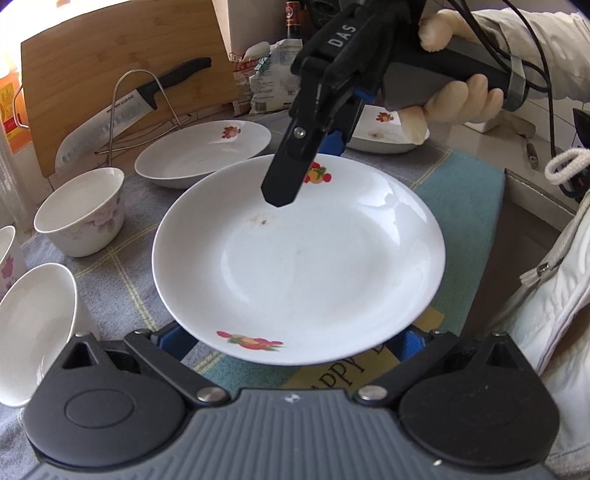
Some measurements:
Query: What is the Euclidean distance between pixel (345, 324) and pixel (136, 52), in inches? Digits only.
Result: 18.5
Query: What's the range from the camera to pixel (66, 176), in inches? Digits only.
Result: 13.2
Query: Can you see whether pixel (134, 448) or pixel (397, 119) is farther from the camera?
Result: pixel (397, 119)
